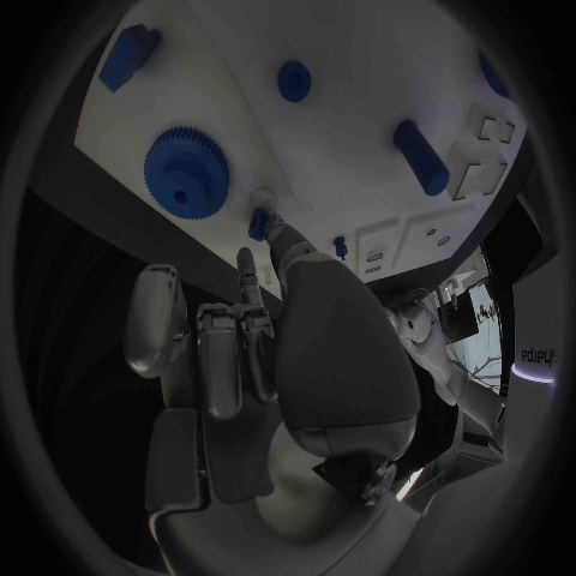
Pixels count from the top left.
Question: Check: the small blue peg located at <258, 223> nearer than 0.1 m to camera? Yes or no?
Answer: no

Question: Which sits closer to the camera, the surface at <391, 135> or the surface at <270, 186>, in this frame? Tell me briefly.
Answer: The surface at <391, 135>, it seems.

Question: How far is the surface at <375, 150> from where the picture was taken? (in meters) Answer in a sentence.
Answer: The surface at <375, 150> sits about 0.078 m away.

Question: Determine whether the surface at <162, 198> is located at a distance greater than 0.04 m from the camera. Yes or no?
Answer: yes

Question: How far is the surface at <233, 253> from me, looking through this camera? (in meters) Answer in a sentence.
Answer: Its depth is about 0.190 m.

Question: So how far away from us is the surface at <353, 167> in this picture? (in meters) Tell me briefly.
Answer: Estimated at 0.090 m.

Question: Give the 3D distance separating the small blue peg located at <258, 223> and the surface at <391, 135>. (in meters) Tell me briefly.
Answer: About 0.108 m apart.

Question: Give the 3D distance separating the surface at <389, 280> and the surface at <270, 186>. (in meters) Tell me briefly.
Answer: Approximately 0.308 m.

